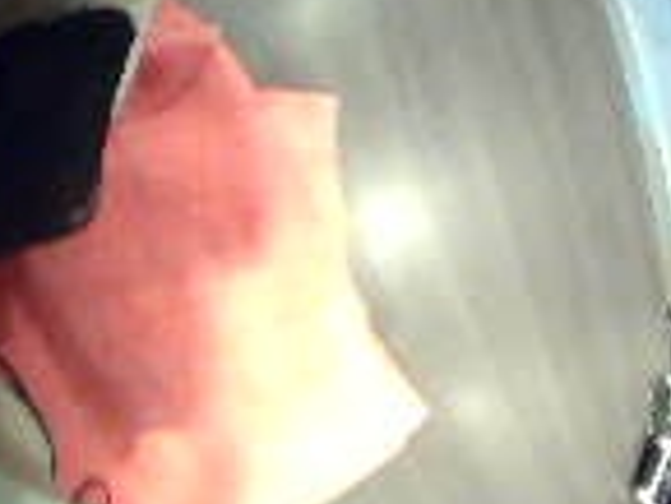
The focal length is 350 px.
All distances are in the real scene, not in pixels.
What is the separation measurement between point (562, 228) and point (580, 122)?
0.195 metres

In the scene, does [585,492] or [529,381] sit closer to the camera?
[529,381]

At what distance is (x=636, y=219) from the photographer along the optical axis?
483 millimetres

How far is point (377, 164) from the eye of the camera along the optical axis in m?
0.277

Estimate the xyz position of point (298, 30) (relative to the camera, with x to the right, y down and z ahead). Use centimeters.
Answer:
(-4.3, -16.2, 25.6)

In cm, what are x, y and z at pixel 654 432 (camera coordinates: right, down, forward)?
(63.0, 41.5, 46.5)

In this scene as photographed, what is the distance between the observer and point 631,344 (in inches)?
17.32

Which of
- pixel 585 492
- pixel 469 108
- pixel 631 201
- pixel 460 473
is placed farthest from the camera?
pixel 631 201

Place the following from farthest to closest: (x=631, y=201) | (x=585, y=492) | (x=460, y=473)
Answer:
1. (x=631, y=201)
2. (x=585, y=492)
3. (x=460, y=473)

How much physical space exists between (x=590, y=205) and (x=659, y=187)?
141.0 cm

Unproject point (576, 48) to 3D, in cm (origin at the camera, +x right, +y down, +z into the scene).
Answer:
(35.2, -35.8, 43.4)

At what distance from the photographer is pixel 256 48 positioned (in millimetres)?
244

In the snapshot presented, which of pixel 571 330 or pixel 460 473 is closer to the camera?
pixel 460 473

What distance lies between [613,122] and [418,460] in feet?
2.083

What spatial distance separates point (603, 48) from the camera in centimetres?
48.3

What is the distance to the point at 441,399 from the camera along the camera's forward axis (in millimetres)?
279

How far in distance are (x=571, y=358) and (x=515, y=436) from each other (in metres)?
0.140

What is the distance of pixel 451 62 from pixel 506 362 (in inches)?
12.33

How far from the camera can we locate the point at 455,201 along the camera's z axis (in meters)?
0.304

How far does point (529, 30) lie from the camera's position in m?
0.378

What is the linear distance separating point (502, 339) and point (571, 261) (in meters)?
0.169

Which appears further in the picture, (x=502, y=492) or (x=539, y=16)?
(x=539, y=16)

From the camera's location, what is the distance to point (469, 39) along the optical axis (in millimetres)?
327
